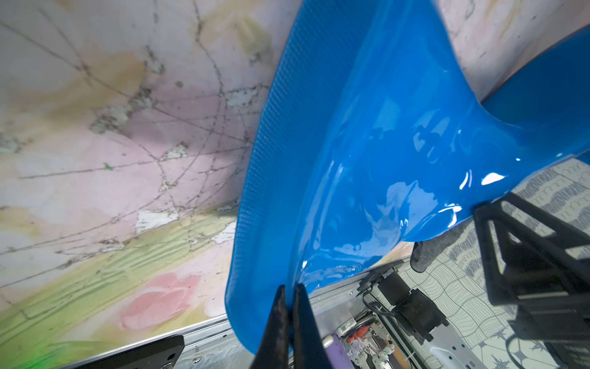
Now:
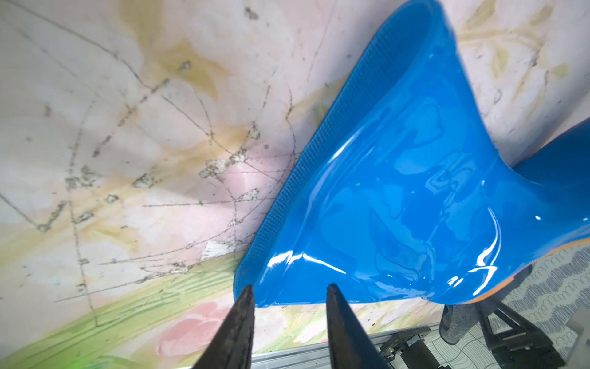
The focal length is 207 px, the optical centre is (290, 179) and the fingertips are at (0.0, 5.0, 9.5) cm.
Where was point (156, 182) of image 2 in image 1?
[24, 144]
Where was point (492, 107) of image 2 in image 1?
[463, 24]
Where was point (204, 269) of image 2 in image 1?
[145, 242]
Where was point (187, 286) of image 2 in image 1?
[131, 262]
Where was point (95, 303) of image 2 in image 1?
[11, 297]
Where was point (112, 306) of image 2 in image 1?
[39, 297]
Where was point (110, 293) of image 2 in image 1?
[27, 284]
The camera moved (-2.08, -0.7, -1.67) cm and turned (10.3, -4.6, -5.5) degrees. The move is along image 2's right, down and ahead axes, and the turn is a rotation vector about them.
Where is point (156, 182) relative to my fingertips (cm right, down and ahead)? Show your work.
Match in image 1: (24, 144)
Lens distortion: small
With the camera's turn undone = (24, 144) rotated by (-10.3, 4.6, 5.5) degrees = (71, 161)
Parallax in x = 71 − 156 = -85 px
Pixels from centre = 71 − 290 = -219 px
Depth = (focal length × move right − pixels from centre × move ahead) / parallax = (207 × (-2.08) − (-219) × (-1.67)) / (-85) = (-430.56 − 365.73) / (-85) = -796.29 / (-85) = 9.4 cm
Right of the camera = (x − centre x) × depth / focal length = (156 − 290) × 9.4 / 207 = -6.1 cm
Down from the camera = (y − centre y) × depth / focal length = (182 − 179) × 9.4 / 207 = 0.1 cm
From the fingertips = (right, down, depth) − fingertips = (-6.1, 0.1, 9.4) − (0.0, 5.0, 9.5) = (-6.1, -4.9, -0.1) cm
Is that point where the fingertips would close? no
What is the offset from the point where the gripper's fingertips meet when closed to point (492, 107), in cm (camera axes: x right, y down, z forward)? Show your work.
Match in image 1: (463, 24)
Lens distortion: small, but non-square pixels can throw off triangulation
Depth by eye ≈ 15.4 cm
Right of the camera ≈ 15.0 cm
Down from the camera ≈ -5.0 cm
From the fingertips = (right, down, depth) − fingertips = (15.0, -5.0, 15.4) − (0.0, 5.0, 9.5) = (15.0, -10.0, 5.9) cm
Is that point where the fingertips would close? no
